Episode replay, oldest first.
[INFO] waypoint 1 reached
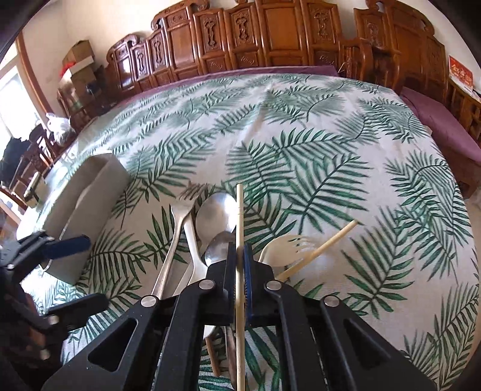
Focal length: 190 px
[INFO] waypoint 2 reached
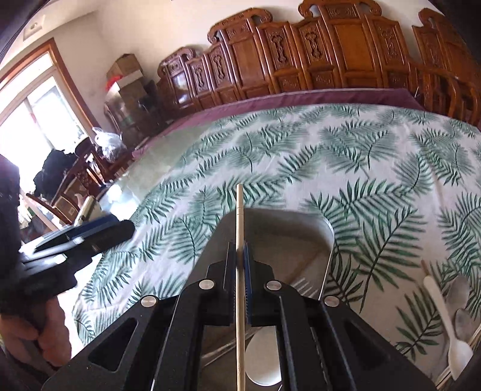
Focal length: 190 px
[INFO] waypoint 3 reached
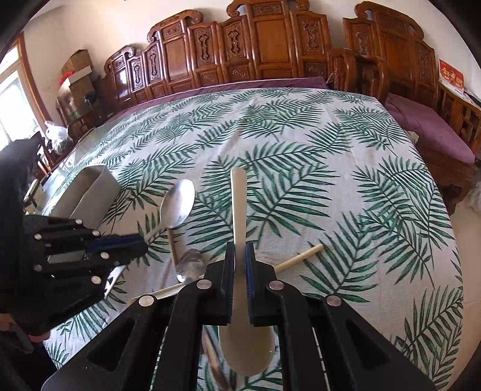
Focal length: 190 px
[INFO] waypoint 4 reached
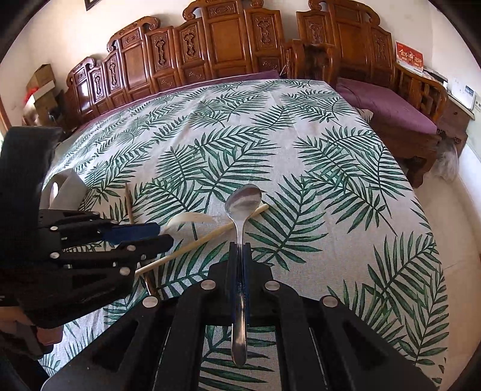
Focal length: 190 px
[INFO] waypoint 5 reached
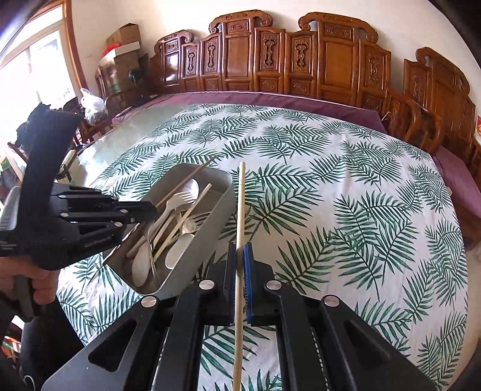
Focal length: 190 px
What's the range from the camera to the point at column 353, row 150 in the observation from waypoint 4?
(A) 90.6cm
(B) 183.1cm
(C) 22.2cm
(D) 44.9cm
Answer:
(C) 22.2cm
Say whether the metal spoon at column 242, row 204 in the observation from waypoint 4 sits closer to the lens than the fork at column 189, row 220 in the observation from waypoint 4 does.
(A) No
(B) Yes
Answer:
(B) Yes
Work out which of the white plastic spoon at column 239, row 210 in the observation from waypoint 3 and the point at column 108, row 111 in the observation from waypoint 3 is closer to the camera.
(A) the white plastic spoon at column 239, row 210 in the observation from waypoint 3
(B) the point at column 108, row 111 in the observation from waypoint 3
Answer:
(A) the white plastic spoon at column 239, row 210 in the observation from waypoint 3
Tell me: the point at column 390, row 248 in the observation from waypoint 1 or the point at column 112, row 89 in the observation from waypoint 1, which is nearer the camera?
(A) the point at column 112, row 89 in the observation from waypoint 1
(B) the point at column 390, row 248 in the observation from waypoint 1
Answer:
(B) the point at column 390, row 248 in the observation from waypoint 1
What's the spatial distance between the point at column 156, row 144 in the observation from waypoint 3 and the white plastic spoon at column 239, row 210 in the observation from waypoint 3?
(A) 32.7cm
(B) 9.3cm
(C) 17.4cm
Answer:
(A) 32.7cm
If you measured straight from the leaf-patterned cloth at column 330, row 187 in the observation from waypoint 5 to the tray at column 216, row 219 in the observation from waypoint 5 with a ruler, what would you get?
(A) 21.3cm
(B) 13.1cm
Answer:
(A) 21.3cm
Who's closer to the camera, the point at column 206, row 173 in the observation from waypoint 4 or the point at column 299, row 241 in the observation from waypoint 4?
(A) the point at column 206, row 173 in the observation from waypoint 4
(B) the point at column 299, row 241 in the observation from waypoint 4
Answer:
(B) the point at column 299, row 241 in the observation from waypoint 4
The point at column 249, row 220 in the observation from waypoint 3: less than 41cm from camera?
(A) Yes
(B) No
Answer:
(A) Yes
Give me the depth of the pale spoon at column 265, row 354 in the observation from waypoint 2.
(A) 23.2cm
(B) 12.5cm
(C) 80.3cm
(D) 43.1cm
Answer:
(B) 12.5cm
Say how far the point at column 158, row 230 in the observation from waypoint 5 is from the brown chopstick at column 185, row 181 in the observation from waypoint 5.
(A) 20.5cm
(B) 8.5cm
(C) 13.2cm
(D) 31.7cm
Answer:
(B) 8.5cm
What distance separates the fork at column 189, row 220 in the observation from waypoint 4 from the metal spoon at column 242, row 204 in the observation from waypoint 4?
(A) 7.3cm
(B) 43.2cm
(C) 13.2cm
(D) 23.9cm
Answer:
(A) 7.3cm
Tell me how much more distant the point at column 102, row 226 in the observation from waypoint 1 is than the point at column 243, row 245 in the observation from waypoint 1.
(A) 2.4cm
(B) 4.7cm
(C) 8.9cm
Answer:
(C) 8.9cm
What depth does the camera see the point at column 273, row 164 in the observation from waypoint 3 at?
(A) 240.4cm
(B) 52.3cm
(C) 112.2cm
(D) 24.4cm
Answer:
(D) 24.4cm
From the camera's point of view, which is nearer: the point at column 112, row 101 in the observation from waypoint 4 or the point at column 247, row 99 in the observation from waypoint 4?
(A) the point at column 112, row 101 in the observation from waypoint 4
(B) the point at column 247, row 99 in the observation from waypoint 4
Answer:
(B) the point at column 247, row 99 in the observation from waypoint 4
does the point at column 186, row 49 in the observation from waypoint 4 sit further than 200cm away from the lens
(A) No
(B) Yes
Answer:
(A) No
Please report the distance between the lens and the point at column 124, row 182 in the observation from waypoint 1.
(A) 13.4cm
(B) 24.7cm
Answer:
(B) 24.7cm
